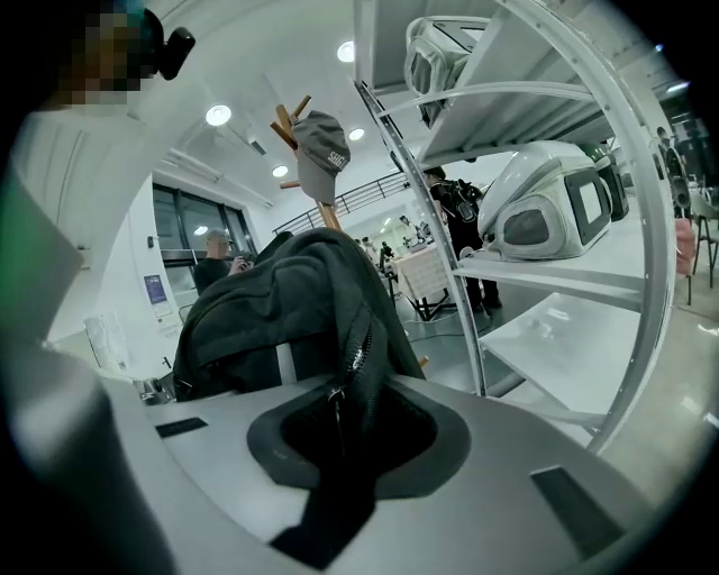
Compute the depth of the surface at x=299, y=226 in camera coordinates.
Estimated at 5763 millimeters.
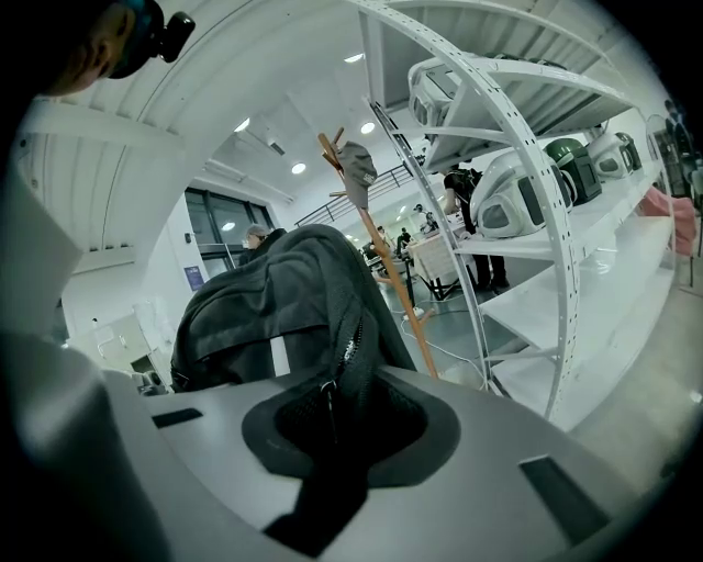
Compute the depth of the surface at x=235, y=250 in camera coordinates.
Estimated at 3719 millimeters.
